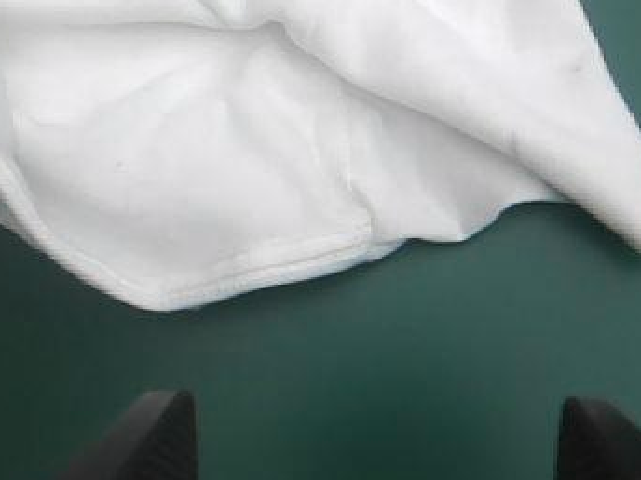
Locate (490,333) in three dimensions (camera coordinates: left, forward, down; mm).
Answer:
(-46, 248, 26)

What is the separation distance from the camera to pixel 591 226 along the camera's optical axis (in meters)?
0.251

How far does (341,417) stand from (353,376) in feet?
0.037

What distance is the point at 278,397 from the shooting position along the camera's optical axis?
0.825ft

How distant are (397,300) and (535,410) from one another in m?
0.047

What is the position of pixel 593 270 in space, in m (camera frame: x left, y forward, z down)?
(-0.075, 0.249, 0.008)

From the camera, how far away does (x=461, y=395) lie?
247 mm

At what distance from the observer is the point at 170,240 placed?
0.246 m

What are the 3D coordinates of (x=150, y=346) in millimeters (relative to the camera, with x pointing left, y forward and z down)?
(47, 257, 29)

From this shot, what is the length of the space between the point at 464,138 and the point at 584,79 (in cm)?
3.9

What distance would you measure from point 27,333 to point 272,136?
8.7 centimetres

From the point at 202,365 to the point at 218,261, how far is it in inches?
1.24

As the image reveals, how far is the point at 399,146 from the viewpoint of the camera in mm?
254

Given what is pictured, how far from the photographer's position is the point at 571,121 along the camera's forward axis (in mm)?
245

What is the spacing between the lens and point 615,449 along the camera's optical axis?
10.1 centimetres

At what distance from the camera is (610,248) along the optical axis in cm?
24.9

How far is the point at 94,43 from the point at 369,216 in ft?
0.310

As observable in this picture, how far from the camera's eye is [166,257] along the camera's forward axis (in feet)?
0.806
